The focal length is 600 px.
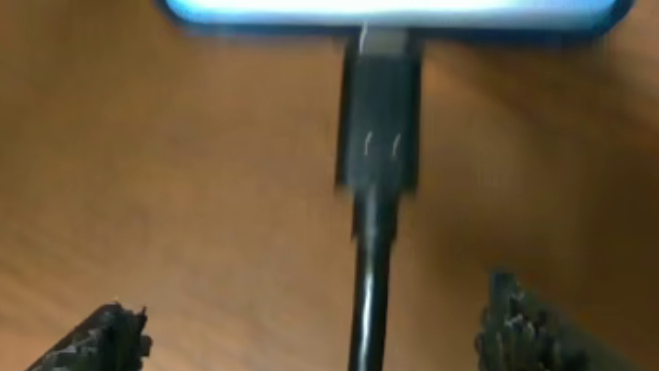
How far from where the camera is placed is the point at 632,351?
0.267 metres

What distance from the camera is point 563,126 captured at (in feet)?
0.995

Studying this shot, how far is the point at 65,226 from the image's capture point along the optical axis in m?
0.291

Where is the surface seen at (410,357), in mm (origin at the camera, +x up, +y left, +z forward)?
(-73, -34, 268)

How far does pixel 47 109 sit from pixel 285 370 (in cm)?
18.5

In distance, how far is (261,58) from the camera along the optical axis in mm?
321

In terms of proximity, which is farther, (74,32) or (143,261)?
(74,32)

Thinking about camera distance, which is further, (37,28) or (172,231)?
(37,28)

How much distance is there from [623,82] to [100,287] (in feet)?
0.912

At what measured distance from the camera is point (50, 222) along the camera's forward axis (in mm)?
291

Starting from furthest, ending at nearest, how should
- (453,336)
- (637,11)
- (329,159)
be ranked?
(637,11) > (329,159) > (453,336)

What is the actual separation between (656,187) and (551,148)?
0.163ft

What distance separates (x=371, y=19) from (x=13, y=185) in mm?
269

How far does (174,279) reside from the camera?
0.922 ft

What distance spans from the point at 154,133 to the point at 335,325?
0.437 ft

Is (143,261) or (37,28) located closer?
(143,261)

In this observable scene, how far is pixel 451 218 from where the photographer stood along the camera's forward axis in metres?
0.288

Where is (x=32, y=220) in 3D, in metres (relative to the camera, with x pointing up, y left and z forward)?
(-0.018, 0.148, 0.292)

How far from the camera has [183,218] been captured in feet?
0.954

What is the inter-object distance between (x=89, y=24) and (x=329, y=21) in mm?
286

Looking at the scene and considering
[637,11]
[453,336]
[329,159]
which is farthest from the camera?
[637,11]

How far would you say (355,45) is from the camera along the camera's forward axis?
0.305 ft

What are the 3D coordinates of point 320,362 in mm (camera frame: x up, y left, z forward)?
(-76, 5, 268)
